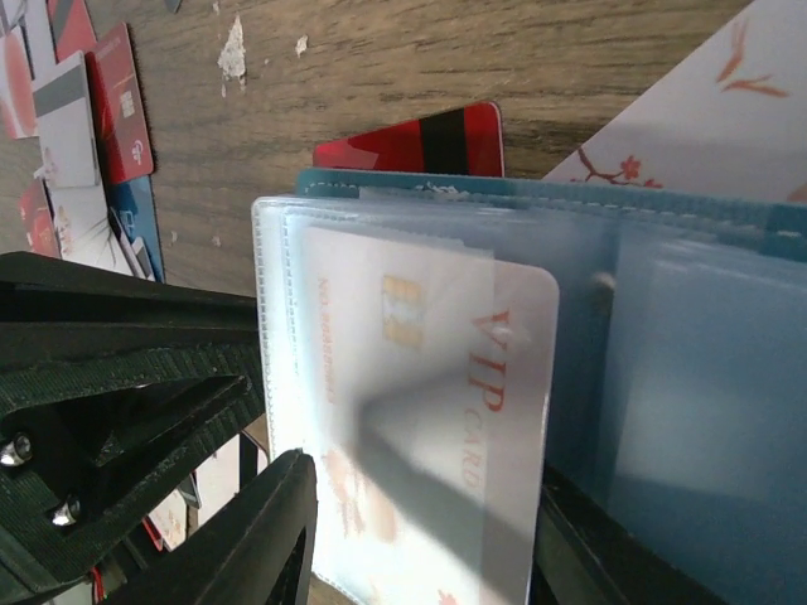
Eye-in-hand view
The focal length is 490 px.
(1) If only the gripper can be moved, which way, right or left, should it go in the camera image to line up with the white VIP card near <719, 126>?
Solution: right
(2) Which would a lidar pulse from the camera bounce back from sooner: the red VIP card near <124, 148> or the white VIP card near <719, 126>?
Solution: the white VIP card
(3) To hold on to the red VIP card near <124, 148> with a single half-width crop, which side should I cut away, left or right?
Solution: right
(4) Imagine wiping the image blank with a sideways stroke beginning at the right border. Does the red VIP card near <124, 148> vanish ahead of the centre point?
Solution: no
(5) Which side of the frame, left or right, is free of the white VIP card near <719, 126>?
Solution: left
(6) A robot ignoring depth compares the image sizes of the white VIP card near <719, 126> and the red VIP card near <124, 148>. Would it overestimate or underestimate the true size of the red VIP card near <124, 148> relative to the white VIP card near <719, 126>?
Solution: underestimate
